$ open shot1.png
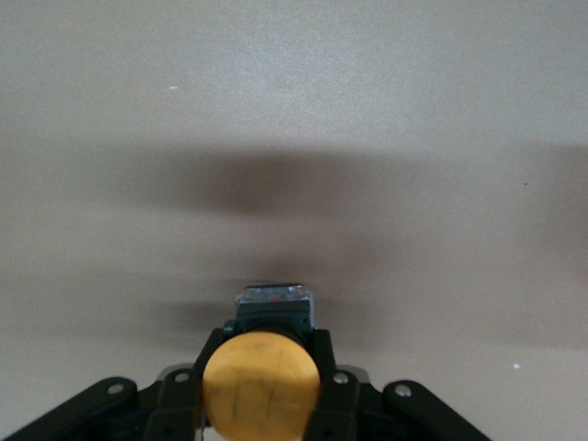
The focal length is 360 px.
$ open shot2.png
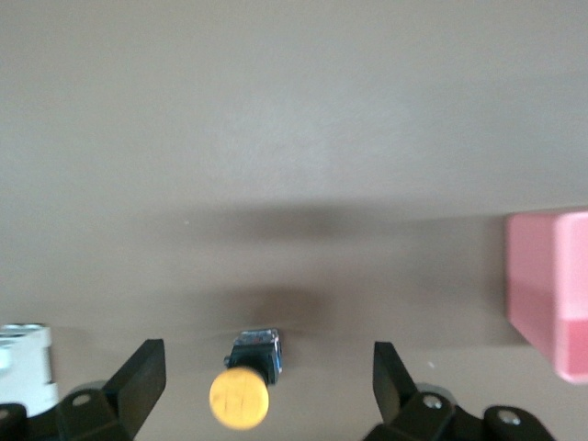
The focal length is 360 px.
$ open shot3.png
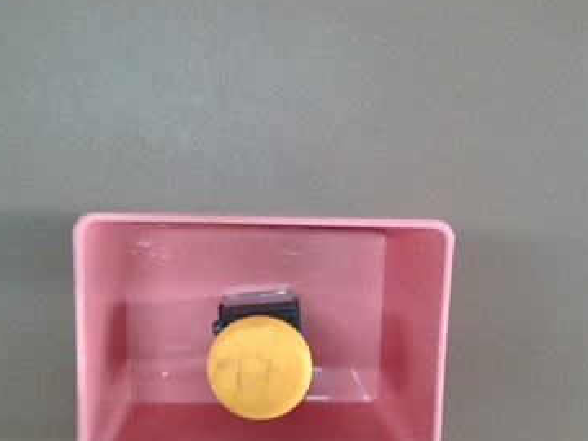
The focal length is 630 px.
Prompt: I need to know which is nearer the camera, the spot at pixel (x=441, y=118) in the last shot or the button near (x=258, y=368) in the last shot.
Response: the button near (x=258, y=368) in the last shot

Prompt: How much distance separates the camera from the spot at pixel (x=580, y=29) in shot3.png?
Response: 0.320 metres

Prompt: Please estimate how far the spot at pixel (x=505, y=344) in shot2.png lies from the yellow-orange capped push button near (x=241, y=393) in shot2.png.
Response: 0.221 metres

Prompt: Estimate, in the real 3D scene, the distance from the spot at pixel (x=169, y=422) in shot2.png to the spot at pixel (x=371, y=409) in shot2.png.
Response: 0.176 metres

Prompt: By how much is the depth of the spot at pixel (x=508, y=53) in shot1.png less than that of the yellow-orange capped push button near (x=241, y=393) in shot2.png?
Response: 0.060 metres

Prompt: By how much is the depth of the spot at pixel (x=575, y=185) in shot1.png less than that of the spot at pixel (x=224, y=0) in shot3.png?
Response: 0.121 metres

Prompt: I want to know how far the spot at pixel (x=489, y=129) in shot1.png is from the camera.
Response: 0.169 metres

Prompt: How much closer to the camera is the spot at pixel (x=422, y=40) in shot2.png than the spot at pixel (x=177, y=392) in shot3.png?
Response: 0.043 metres

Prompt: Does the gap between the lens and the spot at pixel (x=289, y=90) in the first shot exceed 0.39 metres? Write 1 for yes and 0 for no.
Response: 0

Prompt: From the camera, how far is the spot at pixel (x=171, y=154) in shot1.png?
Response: 0.171 metres

